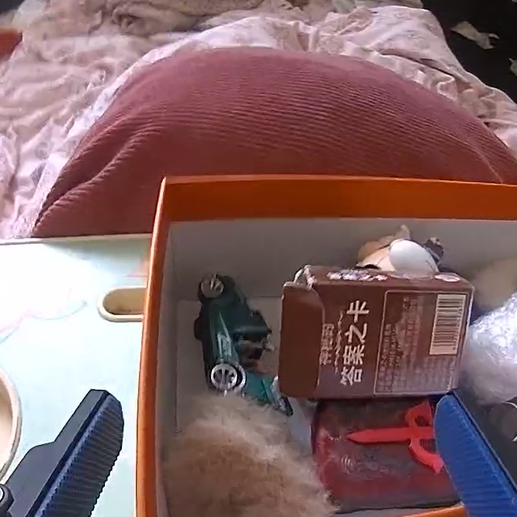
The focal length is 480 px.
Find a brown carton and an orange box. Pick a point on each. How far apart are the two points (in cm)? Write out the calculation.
Brown carton: pixel (362, 334), depth ≈ 14.8 cm
Orange box: pixel (249, 229), depth ≈ 18.9 cm
Difference across the image ≈ 5.2 cm
Depth difference = 18.9 - 14.8 = 4.1 cm
Straight-line distance = sqrt(difference across the image^2 + depth difference^2) = sqrt(5.2^2 + 4.1^2) = 6.6 cm
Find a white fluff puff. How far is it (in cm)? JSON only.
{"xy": [500, 278], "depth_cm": 20.5}
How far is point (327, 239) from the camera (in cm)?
19.5
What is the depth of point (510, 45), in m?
0.99
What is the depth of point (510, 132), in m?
0.59
